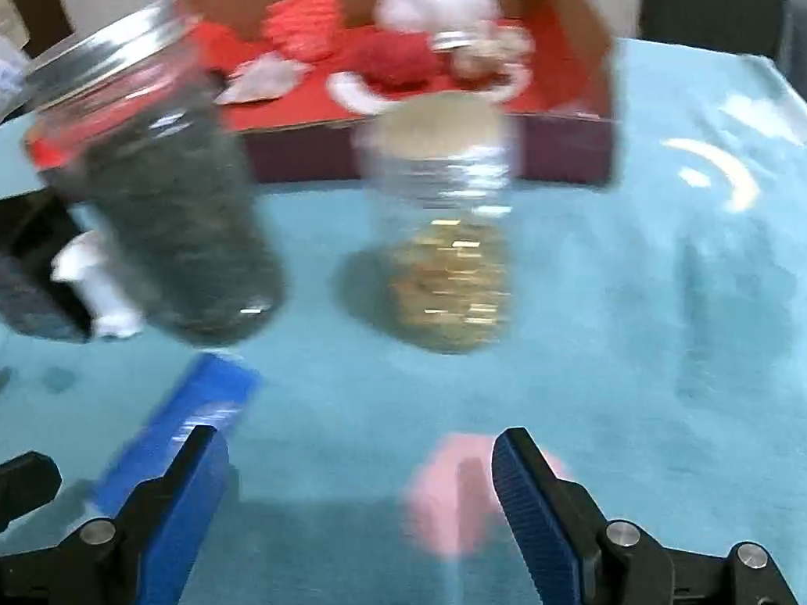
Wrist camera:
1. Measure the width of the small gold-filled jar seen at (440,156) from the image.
1.5 inches
